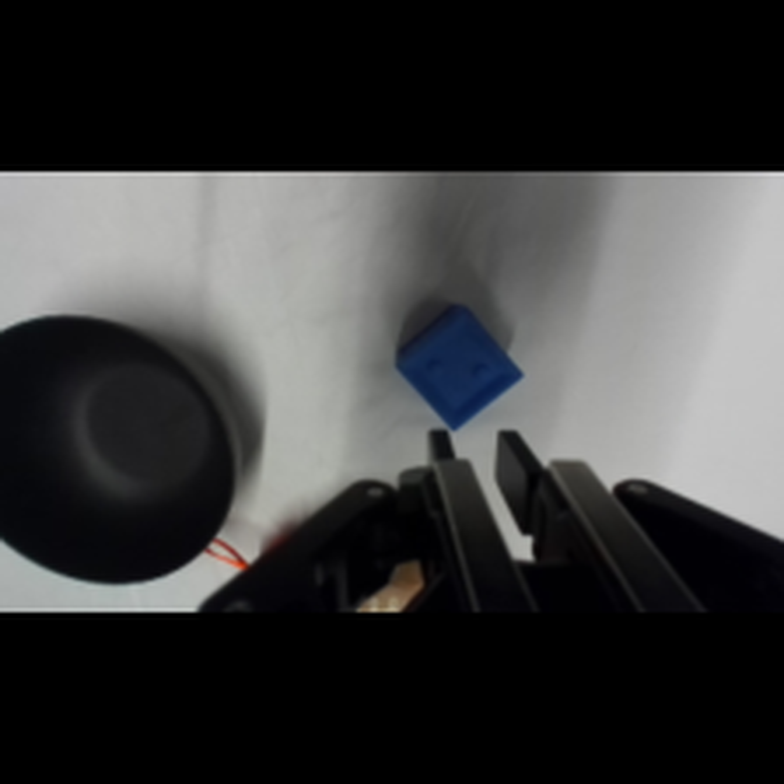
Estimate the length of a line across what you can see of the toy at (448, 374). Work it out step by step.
Physical span ≈ 5.1 cm
Endpoints: (424, 395), (491, 338)
Span in the image = √((491 - 424)² + (395 - 338)²) = 88 px
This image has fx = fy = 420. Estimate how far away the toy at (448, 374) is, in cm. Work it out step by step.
Distance = focal length × physical span / span in the image = 420 × 5.1 / 88 = 24.3 cm
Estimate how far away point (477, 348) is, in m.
0.247
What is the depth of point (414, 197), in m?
0.275
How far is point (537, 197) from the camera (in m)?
0.275
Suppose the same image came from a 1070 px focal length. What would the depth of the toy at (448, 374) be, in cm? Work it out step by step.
Distance = focal length × physical span / span in the image = 1070 × 5.1 / 88 = 62.0 cm
